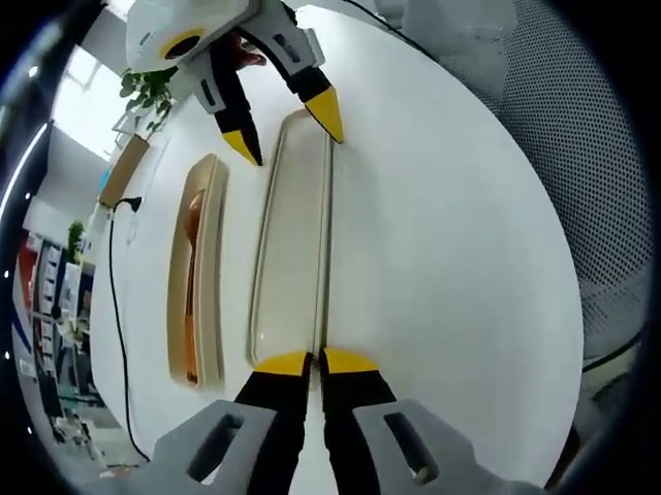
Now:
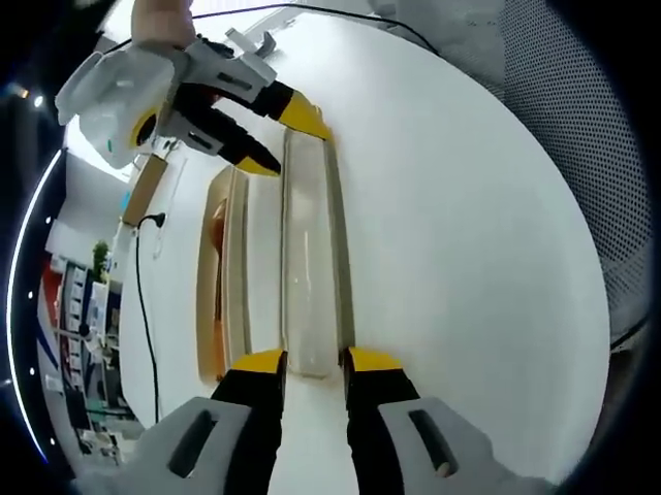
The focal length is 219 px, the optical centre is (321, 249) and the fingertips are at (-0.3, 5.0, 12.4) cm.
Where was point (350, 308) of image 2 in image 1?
[326, 307]
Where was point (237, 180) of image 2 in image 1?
[216, 172]
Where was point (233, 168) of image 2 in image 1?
[215, 157]
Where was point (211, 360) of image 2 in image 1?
[181, 354]
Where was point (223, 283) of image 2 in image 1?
[196, 275]
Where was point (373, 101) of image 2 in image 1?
[371, 100]
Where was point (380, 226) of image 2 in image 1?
[364, 228]
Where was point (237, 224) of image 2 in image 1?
[213, 216]
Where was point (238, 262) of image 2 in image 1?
[211, 255]
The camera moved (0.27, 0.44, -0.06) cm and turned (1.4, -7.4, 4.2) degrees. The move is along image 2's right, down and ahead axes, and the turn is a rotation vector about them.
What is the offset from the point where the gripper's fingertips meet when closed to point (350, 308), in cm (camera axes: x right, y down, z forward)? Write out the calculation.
Same point in image 1: (326, 307)
Lens distortion: small
With the camera's turn undone = (326, 307) rotated by (-1.4, 7.4, -4.2) degrees = (359, 312)
Shift in x = 359 - 350 = 9 px, too small to triangulate
Depth by eye ≈ 12.9 cm
Right of the camera ≈ 1.8 cm
Down from the camera ≈ 3.6 cm
From the fingertips = (right, down, depth) - fingertips = (1.8, 3.6, 12.9) - (-0.3, 5.0, 12.4) = (2.1, -1.4, 0.5) cm
Would closing now pinch that exact spot? maybe
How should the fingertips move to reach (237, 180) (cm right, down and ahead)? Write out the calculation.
Same point in image 1: (216, 172)
Lens distortion: too large to triangulate
Depth by eye ≈ 22.2 cm
Right of the camera ≈ -9.3 cm
Down from the camera ≈ -7.6 cm
From the fingertips = (right, down, depth) - fingertips = (-9.3, -7.6, 22.2) - (-0.3, 5.0, 12.4) = (-9.0, -12.6, 9.8) cm
Would closing now pinch that exact spot? no
